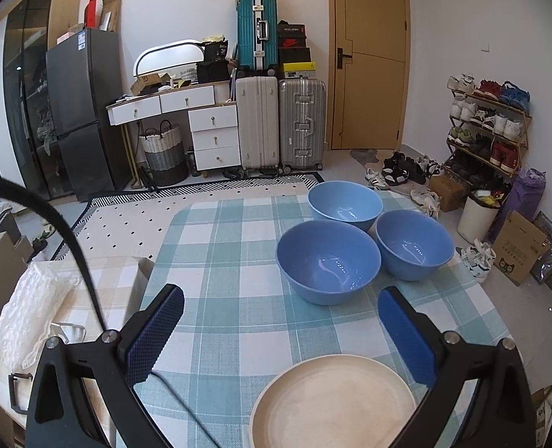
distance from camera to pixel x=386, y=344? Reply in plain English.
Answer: In camera coordinates, pixel x=386, y=344 has a depth of 0.309m.
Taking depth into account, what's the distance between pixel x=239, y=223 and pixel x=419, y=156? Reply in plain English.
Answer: Pixel x=239, y=223 and pixel x=419, y=156 sit about 2.394m from each other.
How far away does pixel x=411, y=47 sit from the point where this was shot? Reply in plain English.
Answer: Seen from the camera, pixel x=411, y=47 lies at a depth of 1.729m.
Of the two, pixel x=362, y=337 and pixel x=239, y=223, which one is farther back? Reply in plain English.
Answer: Ranking pixel x=362, y=337 and pixel x=239, y=223 by depth, the farther comes out as pixel x=239, y=223.
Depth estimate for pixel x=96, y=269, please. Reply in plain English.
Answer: Pixel x=96, y=269 is at a depth of 0.559m.
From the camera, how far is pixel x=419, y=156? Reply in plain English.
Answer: The depth of pixel x=419, y=156 is 2.147m.
